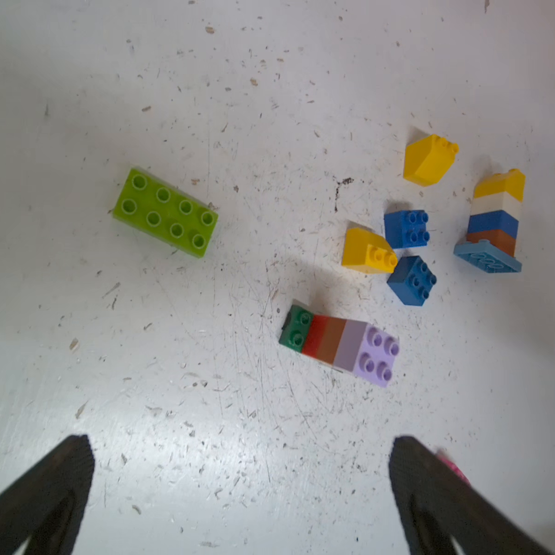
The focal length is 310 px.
1. Quick one: gripper-relative move to the lime oblong brick seen at column 155, row 206, all three components?
Left by 5.6cm, up by 3.6cm, forward by 13.6cm.
2. my fingertips and the yellow brick seen at column 370, row 257, less than 9cm apart? Answer yes or no.
No.
3. Align with the brown lego brick seen at column 500, row 239: left or right?
Right.
4. how much further forward from fingertips to the brown lego brick seen at column 500, row 239
23.2cm.
